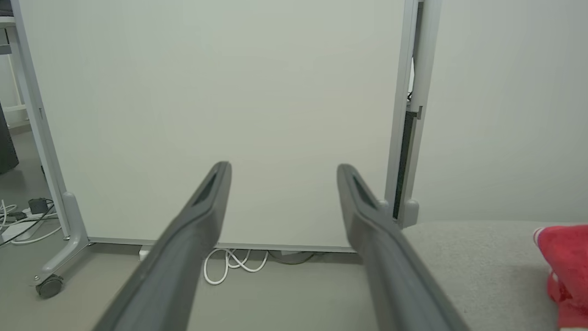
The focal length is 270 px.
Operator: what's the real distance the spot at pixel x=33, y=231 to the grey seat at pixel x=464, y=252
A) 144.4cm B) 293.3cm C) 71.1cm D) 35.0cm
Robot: A
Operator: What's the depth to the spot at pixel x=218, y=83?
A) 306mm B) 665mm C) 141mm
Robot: B
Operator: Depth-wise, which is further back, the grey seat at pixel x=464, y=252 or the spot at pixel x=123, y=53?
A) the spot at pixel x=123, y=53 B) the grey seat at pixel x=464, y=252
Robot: A
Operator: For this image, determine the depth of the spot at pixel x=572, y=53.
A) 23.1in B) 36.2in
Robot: A
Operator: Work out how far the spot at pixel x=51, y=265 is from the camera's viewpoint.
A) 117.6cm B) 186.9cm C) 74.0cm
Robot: C
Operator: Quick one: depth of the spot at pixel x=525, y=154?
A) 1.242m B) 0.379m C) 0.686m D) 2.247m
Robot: C
